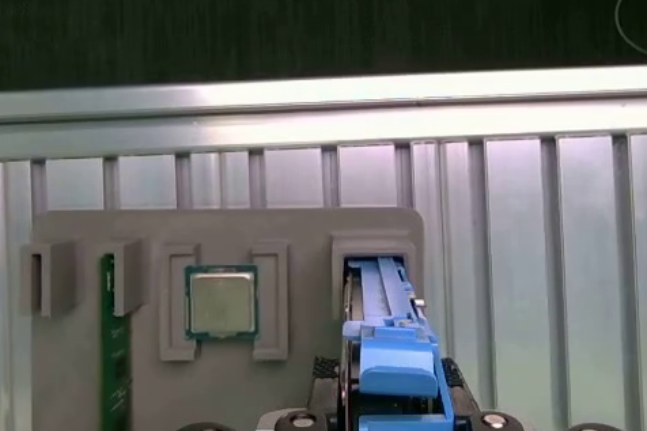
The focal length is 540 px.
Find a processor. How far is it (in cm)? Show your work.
Pixel: (220, 301)
Edge pixels: (220, 266), (222, 339)
Size in the image = √((222 − 220)² + (339 − 266)²) = 73 px
Real size ≈ 3.7 cm
Depth = focal length × real size ÷ size in the image = 540 × 3.7 ÷ 73 = 27.4 cm
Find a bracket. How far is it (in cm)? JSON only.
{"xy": [390, 362], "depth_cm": 12.6}
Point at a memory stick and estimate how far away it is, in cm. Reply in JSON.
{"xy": [113, 362], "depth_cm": 26.3}
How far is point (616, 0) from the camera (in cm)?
112.2
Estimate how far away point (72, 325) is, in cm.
28.0
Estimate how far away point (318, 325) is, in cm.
27.8
